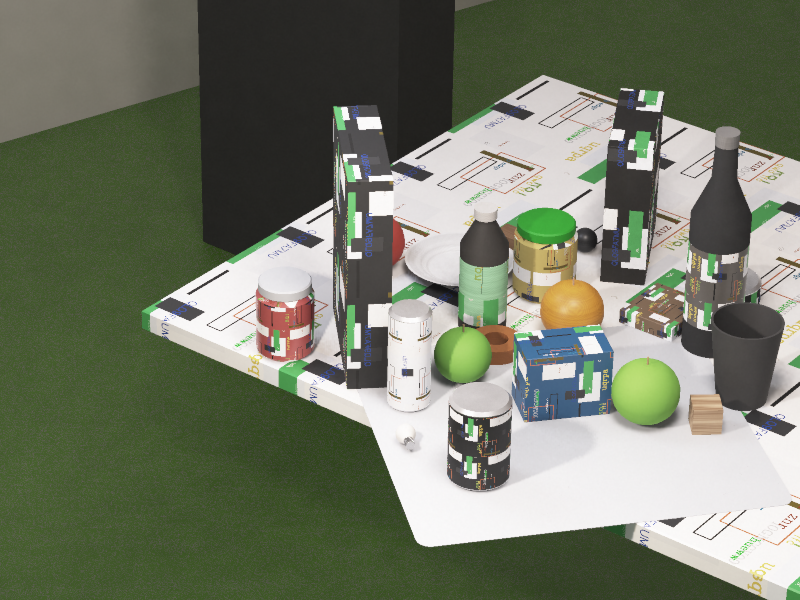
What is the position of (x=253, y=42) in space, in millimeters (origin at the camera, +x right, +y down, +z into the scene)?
(-271, -475, 5279)

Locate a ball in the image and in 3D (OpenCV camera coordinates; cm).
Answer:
[586, 240], at (24.9, -7.9, 381.7)

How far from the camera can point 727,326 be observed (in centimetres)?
351.4

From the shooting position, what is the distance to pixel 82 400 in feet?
16.694

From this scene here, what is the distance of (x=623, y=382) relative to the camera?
3437mm

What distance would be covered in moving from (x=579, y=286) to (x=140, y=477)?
4.830ft

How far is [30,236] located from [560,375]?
7.716 feet

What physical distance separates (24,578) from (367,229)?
143.6 cm

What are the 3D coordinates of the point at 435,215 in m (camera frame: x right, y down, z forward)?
(0.049, -0.116, 3.922)

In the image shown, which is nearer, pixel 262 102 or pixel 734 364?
pixel 734 364

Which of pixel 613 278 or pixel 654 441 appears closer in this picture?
pixel 654 441

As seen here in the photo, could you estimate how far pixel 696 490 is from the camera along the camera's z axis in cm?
335.0

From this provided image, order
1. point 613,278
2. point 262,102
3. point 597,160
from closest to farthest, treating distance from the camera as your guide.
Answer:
point 613,278
point 597,160
point 262,102

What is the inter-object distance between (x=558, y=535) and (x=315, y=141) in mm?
963

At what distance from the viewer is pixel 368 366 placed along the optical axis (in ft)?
11.537

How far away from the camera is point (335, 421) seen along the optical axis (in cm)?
504.1

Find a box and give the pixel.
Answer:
(562,373)

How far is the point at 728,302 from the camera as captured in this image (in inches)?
140.45

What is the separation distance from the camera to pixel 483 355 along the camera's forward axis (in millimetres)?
3516
